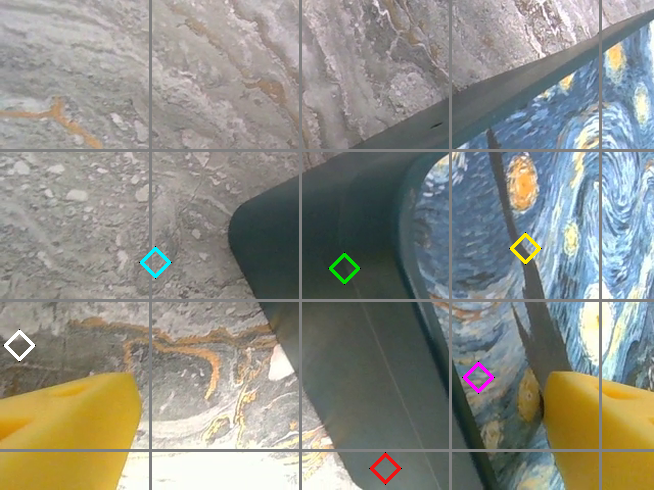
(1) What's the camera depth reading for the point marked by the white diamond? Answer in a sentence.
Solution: The depth is 9.4 centimeters.
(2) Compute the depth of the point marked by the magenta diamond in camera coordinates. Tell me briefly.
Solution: About 7.6 centimeters.
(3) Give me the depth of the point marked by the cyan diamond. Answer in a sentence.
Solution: It's roughly 11.2 centimeters from the lens.
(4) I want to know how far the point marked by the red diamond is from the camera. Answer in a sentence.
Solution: Its depth is about 11.6 centimeters.
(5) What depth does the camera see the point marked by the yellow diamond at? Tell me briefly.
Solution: Around 8.6 centimeters.
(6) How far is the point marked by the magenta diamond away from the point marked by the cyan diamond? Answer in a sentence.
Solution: It comes to 8.8 centimeters.
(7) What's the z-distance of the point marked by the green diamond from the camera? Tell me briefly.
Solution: Around 7.7 centimeters.
